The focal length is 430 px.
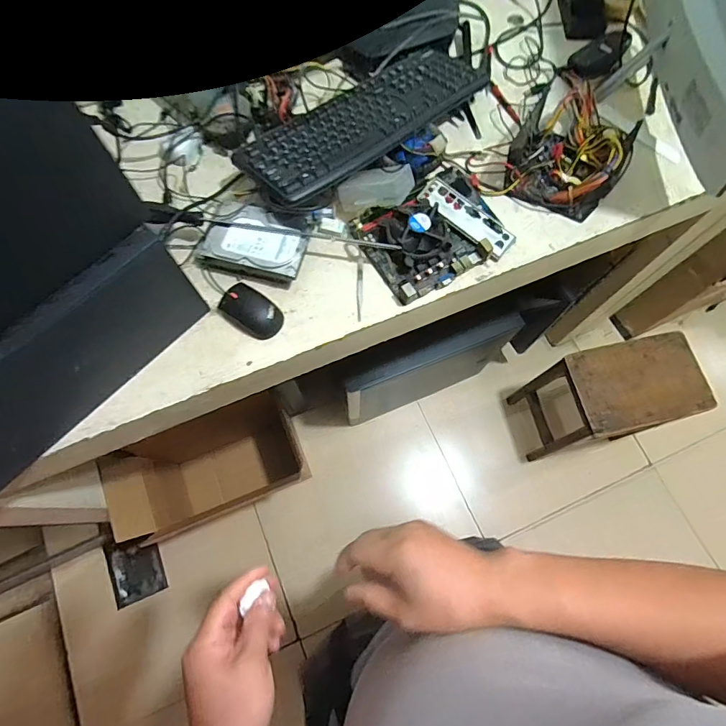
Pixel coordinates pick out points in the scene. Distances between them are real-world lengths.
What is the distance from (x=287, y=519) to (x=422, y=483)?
17.21 inches

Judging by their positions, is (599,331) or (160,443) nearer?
(160,443)

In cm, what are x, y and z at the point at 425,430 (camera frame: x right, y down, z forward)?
(20.7, 22.1, 140.9)

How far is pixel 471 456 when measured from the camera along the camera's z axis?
1.381 meters

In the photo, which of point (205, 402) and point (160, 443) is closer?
point (205, 402)

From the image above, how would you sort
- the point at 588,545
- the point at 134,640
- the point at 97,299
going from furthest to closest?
the point at 588,545, the point at 134,640, the point at 97,299

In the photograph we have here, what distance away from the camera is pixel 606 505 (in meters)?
1.345

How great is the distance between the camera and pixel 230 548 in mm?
1271

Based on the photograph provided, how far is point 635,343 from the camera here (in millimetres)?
1052

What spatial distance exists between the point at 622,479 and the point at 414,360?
81.5 centimetres

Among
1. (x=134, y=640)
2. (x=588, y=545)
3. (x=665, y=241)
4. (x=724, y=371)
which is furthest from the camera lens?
(x=724, y=371)

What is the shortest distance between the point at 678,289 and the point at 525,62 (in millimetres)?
819

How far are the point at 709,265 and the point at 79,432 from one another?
1.405 m

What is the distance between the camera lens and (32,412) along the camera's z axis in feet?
1.700

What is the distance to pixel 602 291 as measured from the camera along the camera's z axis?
114.3 centimetres

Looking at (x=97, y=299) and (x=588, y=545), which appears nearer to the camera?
(x=97, y=299)

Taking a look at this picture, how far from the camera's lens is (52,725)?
1166mm

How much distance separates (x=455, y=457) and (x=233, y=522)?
71.4 cm

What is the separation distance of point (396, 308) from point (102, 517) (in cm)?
80.5

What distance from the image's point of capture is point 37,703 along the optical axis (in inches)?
46.35

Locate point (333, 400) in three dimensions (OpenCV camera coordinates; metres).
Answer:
(-0.096, 0.122, 1.386)

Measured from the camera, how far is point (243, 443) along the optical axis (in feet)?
4.312

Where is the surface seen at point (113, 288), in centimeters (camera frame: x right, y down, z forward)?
(-33.6, -10.0, 57.6)
